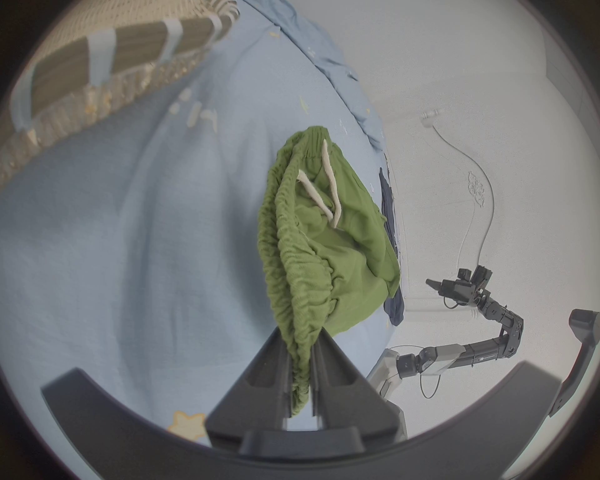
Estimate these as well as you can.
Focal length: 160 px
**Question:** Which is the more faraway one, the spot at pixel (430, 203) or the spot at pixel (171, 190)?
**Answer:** The spot at pixel (430, 203)

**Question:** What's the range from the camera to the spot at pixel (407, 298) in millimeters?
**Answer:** 818 mm

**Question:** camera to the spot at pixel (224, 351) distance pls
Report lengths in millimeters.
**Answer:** 102 mm

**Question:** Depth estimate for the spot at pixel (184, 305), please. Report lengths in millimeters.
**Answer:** 88 mm

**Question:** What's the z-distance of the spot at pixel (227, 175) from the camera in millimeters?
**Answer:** 123 mm

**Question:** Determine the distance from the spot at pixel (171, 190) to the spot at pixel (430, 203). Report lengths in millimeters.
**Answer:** 1162 mm

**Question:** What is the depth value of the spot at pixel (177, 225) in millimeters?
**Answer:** 91 mm

